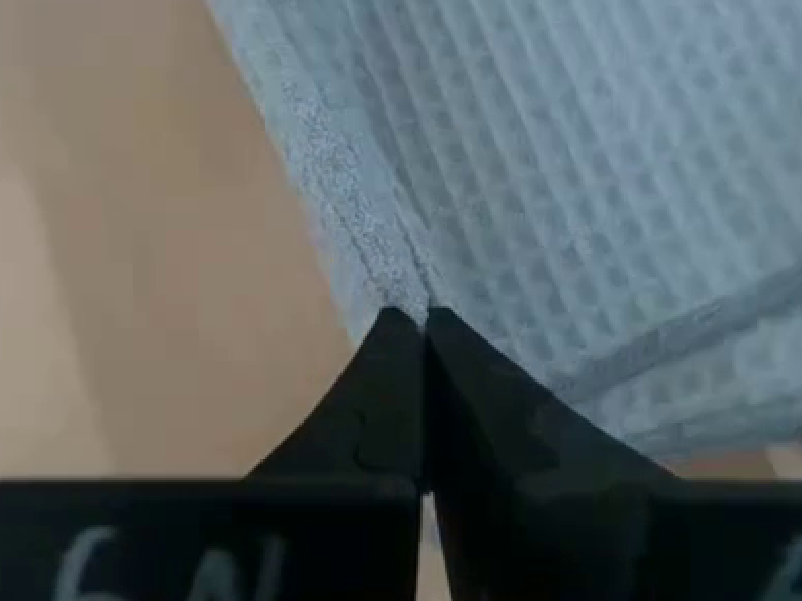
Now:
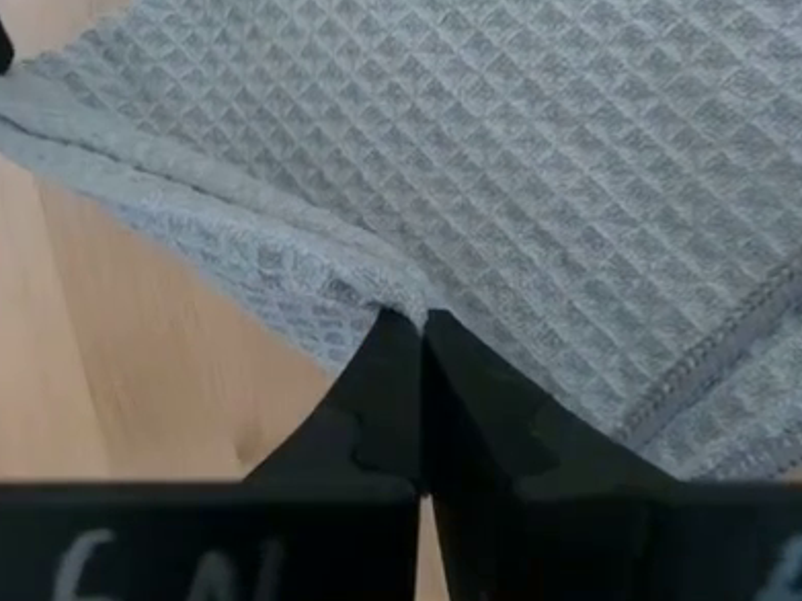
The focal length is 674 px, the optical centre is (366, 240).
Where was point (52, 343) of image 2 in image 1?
out of view
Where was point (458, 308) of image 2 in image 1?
moved
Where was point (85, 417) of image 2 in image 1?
out of view
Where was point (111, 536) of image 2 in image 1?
on the gripper
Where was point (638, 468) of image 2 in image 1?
on the gripper
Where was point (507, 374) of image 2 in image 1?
on the gripper
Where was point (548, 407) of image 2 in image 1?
on the gripper
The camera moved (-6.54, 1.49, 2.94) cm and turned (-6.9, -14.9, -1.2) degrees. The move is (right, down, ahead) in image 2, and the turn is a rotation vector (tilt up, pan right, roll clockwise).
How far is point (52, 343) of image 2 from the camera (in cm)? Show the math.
In image 1: out of view, so can't triangulate
Estimated depth ≈ 21.5 cm
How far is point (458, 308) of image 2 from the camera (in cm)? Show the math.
In image 1: it moved, so can't triangulate
Estimated depth ≈ 14.3 cm
